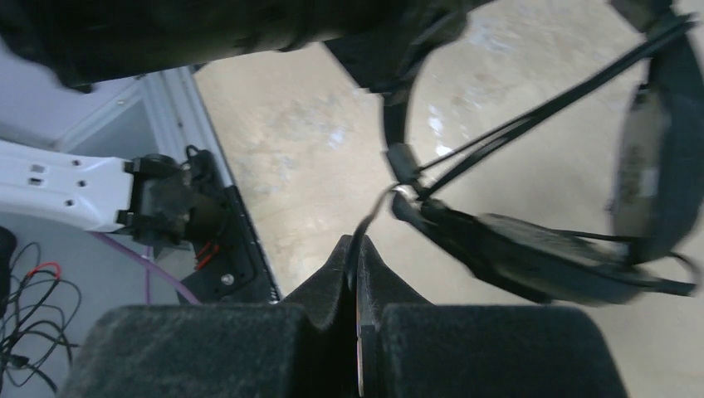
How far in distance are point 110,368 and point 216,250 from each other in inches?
18.00

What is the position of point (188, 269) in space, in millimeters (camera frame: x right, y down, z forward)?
(-222, 84, 469)

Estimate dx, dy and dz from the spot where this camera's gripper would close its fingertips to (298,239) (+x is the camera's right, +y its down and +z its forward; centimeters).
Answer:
(-7.2, 2.7, 29.1)

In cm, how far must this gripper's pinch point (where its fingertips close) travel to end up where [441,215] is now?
8.3

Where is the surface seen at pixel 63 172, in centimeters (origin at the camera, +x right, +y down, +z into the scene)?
(-24.2, -2.7, 29.2)

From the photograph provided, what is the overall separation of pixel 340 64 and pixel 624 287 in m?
0.171

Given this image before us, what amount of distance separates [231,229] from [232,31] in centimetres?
39.1

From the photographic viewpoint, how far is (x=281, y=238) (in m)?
0.449

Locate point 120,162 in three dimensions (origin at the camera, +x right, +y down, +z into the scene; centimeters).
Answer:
(-21.8, -3.8, 32.6)

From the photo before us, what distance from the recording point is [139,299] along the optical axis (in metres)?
0.485

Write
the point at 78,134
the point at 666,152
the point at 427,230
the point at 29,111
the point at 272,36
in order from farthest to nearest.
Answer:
1. the point at 78,134
2. the point at 29,111
3. the point at 427,230
4. the point at 666,152
5. the point at 272,36

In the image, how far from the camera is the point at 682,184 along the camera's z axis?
15.5 centimetres

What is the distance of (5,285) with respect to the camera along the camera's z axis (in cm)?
55.2

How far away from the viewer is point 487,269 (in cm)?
20.4

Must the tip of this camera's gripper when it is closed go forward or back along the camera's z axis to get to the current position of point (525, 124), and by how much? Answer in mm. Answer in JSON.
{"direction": "forward", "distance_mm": 33}

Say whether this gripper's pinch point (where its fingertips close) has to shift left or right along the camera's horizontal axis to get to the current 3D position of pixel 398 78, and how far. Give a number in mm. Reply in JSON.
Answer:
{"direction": "right", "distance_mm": 19}

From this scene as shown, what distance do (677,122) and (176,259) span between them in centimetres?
51.2

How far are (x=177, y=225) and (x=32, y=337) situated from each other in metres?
0.377

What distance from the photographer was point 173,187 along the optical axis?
0.361m

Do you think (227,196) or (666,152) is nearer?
(666,152)

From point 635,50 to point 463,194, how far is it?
23.5 cm

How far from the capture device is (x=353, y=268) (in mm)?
104

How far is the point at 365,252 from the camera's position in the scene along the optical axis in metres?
0.119

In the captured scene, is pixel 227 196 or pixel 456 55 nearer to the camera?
pixel 456 55

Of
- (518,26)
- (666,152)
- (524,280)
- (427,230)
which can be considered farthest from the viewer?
(518,26)

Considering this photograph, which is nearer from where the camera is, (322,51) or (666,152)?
(666,152)

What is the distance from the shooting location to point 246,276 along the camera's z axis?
1.445ft
